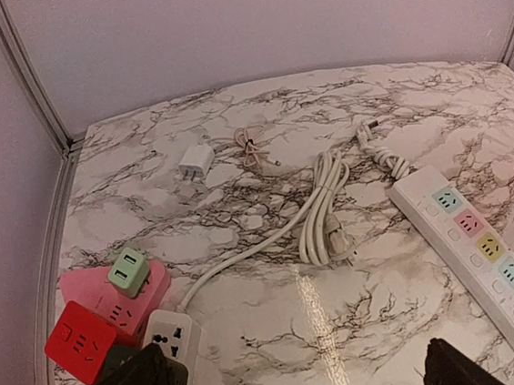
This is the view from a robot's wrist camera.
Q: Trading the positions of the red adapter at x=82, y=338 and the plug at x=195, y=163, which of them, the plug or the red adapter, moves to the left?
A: the plug
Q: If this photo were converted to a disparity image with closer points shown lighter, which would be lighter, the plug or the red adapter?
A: the red adapter
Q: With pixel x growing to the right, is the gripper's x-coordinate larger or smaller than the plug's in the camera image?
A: larger
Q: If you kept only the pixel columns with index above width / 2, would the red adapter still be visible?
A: no
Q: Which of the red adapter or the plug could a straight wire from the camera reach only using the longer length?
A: the plug
